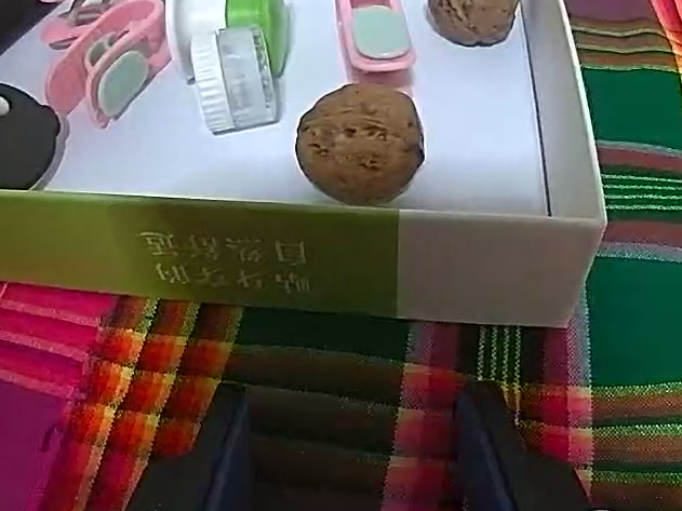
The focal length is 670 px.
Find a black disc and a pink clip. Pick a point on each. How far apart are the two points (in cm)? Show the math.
Black disc: at (4, 152), depth ≈ 16.4 cm
Pink clip: at (388, 65), depth ≈ 16.8 cm
Gap across the image ≈ 10.7 cm
Depth gap = 16.8 − 16.4 = 0.4 cm
Total distance = √(gap across the image² + depth gap²) = √(10.7² + 0.4²) = 10.7 cm
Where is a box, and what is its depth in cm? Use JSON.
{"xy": [496, 230], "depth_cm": 11.5}
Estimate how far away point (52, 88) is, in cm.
18.9
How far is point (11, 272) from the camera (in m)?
0.147
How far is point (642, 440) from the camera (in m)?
0.121
